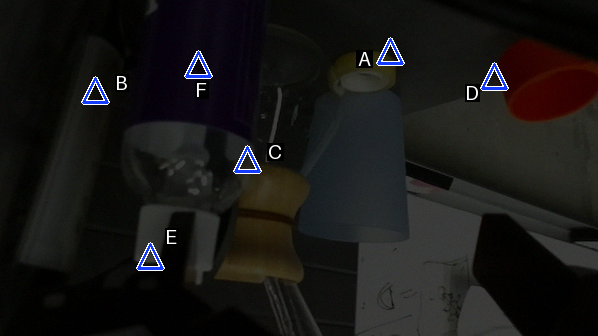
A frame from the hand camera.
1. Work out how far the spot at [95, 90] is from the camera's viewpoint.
approx. 0.220 m
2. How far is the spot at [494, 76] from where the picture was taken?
approx. 0.394 m
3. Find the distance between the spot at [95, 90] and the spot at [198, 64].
approx. 0.077 m
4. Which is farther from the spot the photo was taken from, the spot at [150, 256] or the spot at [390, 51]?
the spot at [390, 51]
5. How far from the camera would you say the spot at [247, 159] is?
approx. 0.179 m
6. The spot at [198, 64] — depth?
approx. 0.168 m
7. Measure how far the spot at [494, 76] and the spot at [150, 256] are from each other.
approx. 0.315 m
